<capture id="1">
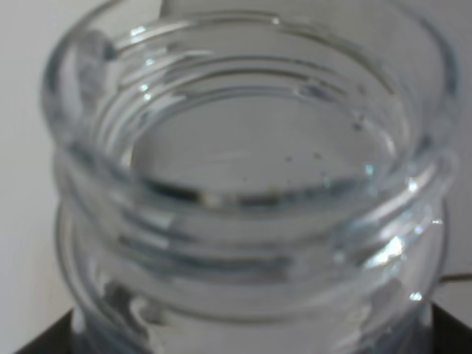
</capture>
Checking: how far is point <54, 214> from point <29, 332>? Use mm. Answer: roughly 74 mm
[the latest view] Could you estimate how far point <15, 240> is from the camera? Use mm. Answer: roughly 274 mm
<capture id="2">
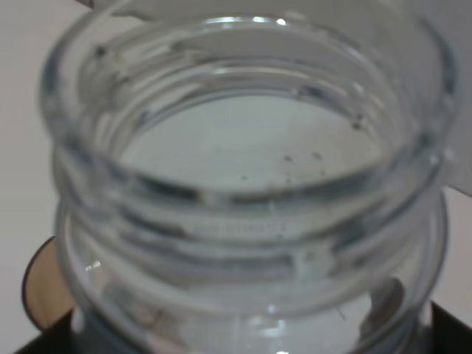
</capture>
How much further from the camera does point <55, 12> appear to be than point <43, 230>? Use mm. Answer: roughly 190 mm
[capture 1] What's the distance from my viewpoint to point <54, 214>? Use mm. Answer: roughly 294 mm
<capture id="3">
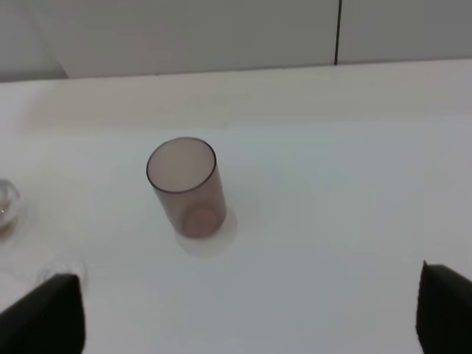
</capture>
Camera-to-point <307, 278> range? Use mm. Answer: roughly 445 mm
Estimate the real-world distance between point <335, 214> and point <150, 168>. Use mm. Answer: roughly 206 mm
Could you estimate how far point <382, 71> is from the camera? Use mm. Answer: roughly 634 mm
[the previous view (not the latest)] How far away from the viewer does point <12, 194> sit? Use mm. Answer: roughly 381 mm
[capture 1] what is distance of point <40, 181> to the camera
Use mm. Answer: roughly 292 mm
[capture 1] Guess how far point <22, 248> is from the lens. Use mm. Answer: roughly 278 mm
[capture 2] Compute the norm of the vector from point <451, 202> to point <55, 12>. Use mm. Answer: roughly 488 mm
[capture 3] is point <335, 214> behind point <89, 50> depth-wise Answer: no
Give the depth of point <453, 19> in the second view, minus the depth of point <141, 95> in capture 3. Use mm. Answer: -338 mm
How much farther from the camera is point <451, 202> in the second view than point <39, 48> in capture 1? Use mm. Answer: 79 mm
